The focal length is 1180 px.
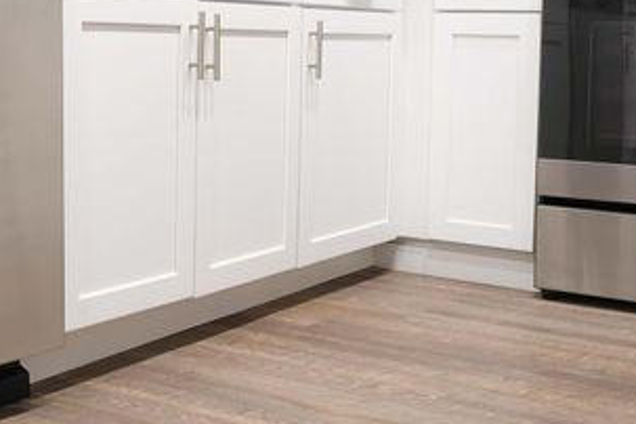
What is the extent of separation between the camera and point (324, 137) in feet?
9.72

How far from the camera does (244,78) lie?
2.59 metres

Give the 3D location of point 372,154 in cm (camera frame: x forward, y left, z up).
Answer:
(323, -14, 16)

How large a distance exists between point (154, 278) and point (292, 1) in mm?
773

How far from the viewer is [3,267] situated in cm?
195

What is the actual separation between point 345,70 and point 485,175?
0.54m

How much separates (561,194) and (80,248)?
4.78ft

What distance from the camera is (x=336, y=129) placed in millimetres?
3022

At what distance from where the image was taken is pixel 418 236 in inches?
135

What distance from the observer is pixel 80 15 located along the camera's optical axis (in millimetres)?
2092

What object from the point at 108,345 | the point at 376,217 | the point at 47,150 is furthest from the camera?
the point at 376,217

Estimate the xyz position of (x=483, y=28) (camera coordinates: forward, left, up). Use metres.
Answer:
(3.27, -0.45, 0.50)

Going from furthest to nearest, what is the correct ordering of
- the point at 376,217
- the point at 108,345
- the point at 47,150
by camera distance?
the point at 376,217
the point at 108,345
the point at 47,150

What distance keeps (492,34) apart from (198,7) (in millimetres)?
1127

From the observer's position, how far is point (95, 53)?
7.04 feet

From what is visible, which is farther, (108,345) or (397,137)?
(397,137)

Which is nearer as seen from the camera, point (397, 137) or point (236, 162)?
point (236, 162)

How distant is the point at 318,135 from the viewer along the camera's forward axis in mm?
2933

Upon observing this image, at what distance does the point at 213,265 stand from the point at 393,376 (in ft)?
1.47

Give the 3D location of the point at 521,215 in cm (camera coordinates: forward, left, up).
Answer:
(326, -54, 0)

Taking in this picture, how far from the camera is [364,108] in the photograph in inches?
124

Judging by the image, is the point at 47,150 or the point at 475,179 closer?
the point at 47,150

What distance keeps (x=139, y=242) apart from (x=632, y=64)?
4.61 feet
